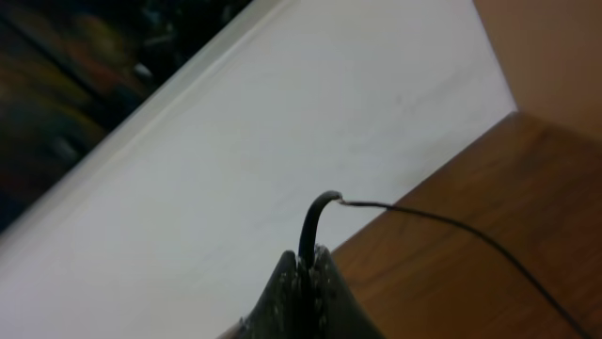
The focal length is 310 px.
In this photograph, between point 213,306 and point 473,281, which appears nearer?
point 473,281

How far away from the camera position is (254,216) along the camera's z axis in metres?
0.47

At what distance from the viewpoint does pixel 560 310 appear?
1.004 ft

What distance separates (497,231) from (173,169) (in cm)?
43.4

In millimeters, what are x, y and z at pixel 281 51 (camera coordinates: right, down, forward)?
(-21, -145, 379)

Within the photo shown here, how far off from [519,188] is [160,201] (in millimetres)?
493

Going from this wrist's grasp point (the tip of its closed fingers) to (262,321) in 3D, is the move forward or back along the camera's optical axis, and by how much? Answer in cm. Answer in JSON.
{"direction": "back", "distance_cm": 3.8}

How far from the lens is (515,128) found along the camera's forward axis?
466 mm

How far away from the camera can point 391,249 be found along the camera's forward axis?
0.47 m

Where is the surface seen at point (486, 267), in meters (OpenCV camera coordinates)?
(0.231, 0.122, 0.371)

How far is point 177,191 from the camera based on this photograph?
1.408 ft

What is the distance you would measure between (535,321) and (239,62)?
43.4 cm

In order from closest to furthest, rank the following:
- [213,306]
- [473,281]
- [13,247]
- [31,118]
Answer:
[473,281]
[13,247]
[213,306]
[31,118]

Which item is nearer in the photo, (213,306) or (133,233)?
(133,233)

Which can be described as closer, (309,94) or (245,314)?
(309,94)

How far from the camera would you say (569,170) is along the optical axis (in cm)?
38.0

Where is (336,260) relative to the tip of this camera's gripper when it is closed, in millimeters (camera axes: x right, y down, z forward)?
(66, 125, 436)

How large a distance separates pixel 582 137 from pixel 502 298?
239 millimetres

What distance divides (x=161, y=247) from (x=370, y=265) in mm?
324

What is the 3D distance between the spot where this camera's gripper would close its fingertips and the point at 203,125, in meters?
0.34

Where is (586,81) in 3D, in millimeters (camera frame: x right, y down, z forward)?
(332, -100, 349)

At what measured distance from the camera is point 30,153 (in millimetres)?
1609

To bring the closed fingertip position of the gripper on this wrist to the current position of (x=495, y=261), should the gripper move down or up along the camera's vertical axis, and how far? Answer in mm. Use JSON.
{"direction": "down", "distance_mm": 79}

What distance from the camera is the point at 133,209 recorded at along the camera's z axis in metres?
0.43

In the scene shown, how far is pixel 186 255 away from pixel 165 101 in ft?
0.79

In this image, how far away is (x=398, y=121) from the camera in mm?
455

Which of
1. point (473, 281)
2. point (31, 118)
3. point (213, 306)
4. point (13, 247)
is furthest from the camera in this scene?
point (31, 118)
